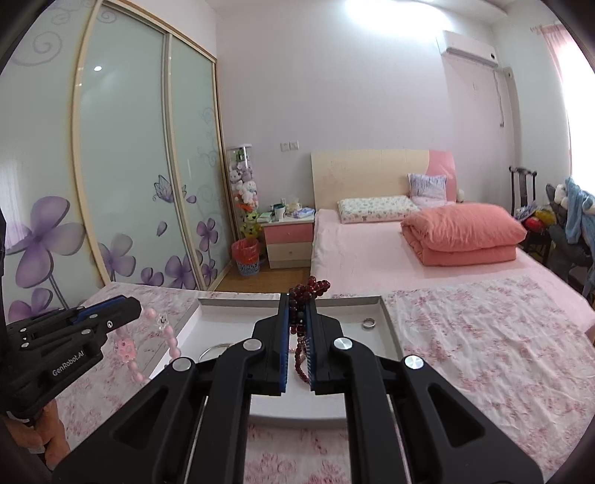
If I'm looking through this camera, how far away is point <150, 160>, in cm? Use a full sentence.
Seen from the camera, point <150, 160> lies at a depth of 117.6 centimetres.

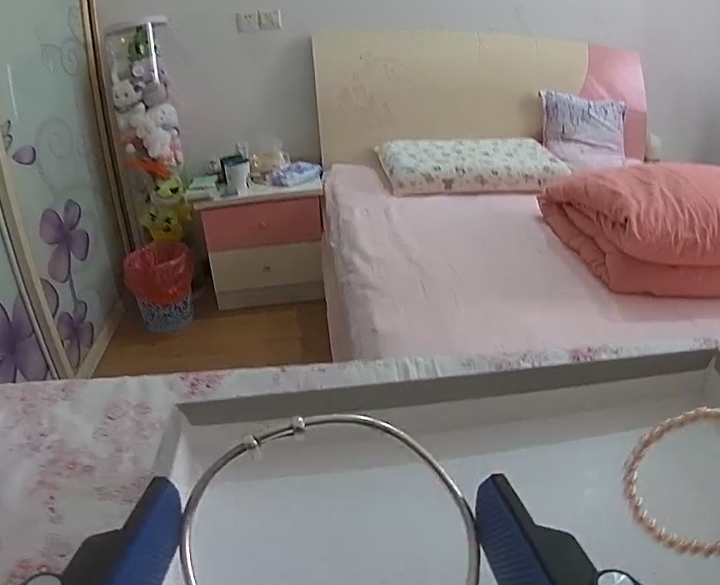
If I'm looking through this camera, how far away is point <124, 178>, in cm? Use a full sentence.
Seen from the camera, point <124, 178> lies at a depth of 203.4 centimetres.

